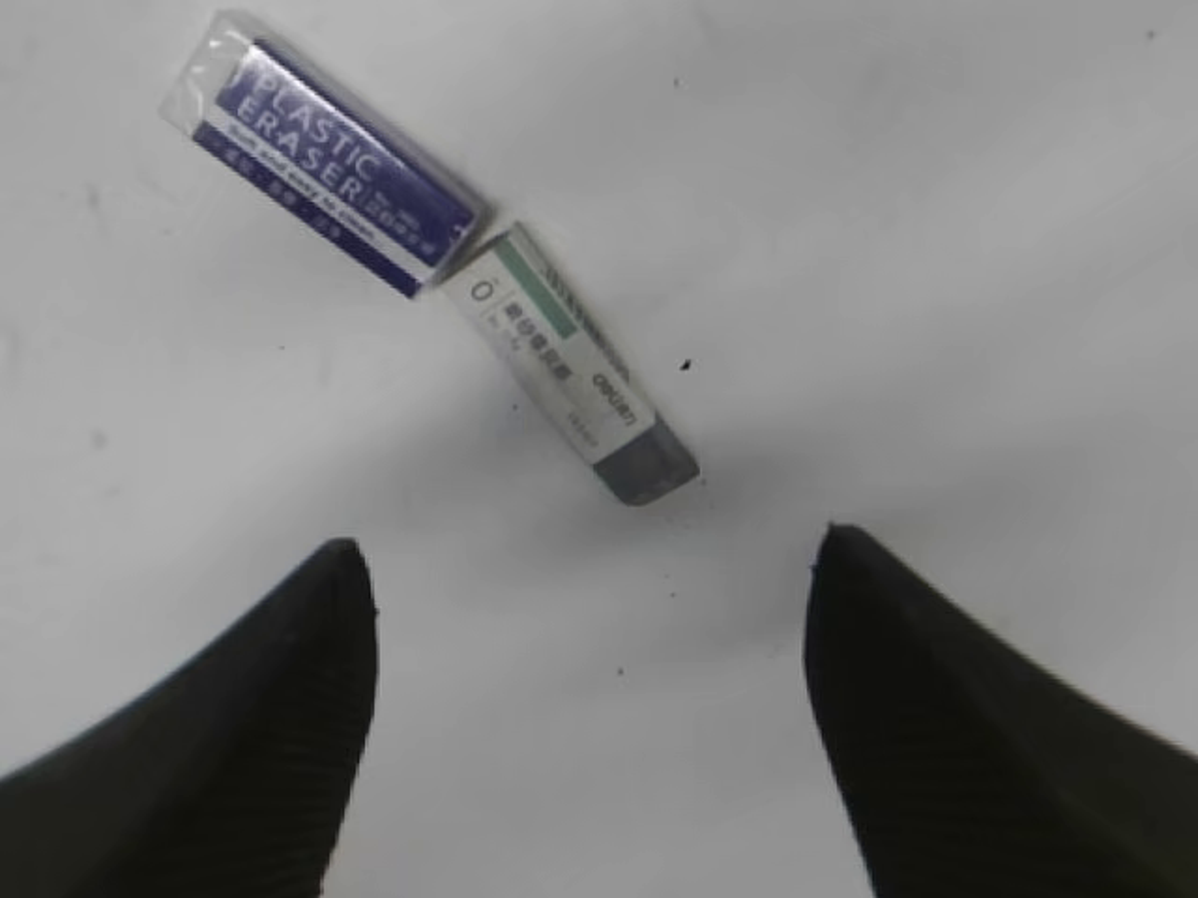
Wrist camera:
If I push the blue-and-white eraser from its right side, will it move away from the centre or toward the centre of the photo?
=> away from the centre
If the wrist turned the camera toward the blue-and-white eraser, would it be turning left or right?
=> left
